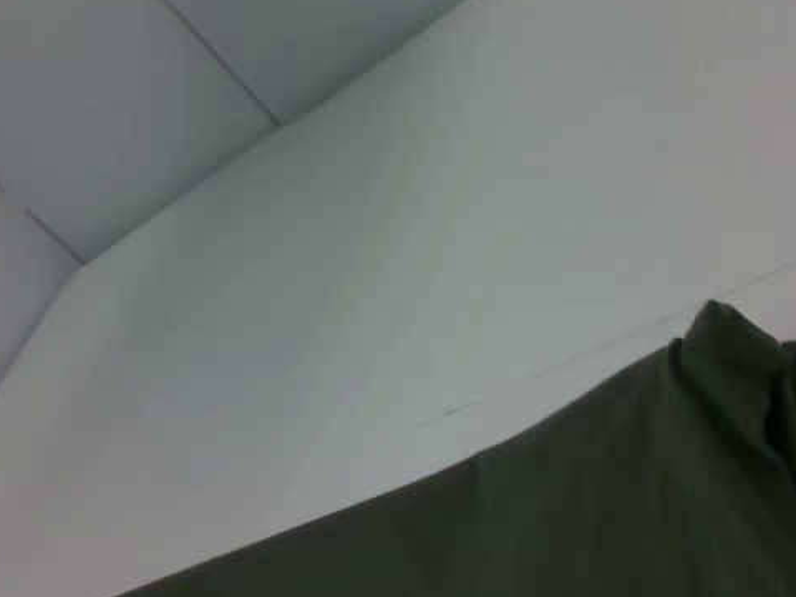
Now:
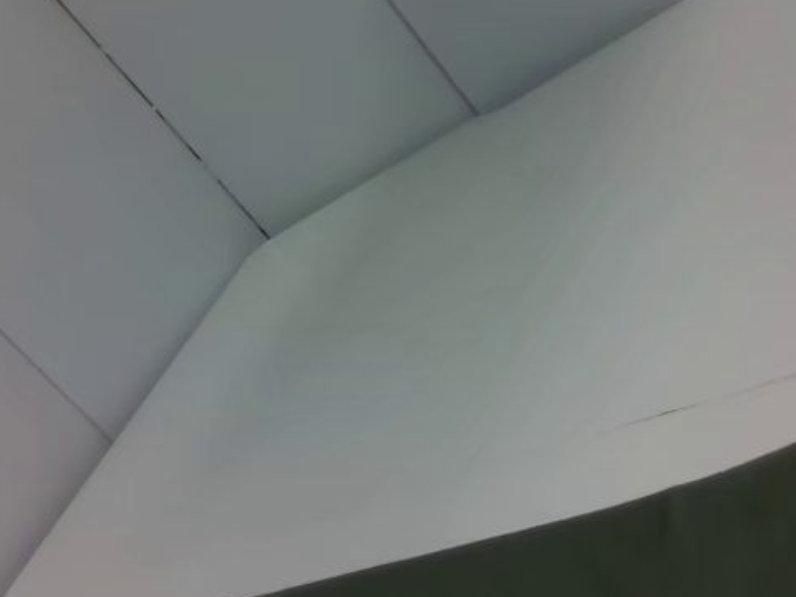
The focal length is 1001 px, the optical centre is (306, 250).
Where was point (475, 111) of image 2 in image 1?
[276, 122]
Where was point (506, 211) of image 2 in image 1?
[307, 221]
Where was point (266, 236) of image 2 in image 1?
[80, 262]
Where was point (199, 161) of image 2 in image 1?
[2, 190]
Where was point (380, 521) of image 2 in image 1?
[190, 554]
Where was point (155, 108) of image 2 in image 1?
out of view
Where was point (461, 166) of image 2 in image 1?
[266, 178]
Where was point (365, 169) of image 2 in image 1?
[175, 187]
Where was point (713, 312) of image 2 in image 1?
[490, 309]
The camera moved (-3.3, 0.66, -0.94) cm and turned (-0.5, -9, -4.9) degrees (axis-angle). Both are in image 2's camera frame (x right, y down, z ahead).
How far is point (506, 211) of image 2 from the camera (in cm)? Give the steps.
Match in image 1: (307, 221)
Lens distortion: small
Without the rotation = (307, 221) rotated by (0.5, 9, 4.9) degrees = (468, 219)
Disparity in x = 468 - 506 = -38 px
Pixels from centre = 468 - 306 = 162 px
Depth = (focal length × move right - pixels from centre × move ahead) / disparity = (1001 × (-3.3) - 162 × (-0.94)) / (-38) = (-3303.3 - (-152.28)) / (-38) = -3151.02 / (-38) = 82.9 cm
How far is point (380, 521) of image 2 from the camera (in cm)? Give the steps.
Match in image 1: (190, 554)
Lens distortion: small
Without the rotation = (190, 554) rotated by (0.5, 9, 4.9) degrees = (323, 538)
Disparity in x = 323 - 380 = -57 px
Pixels from centre = 323 - 306 = 17 px
Depth = (focal length × move right - pixels from centre × move ahead) / disparity = (1001 × (-3.3) - 17 × (-0.94)) / (-57) = (-3303.3 - (-15.98)) / (-57) = -3287.32 / (-57) = 57.7 cm
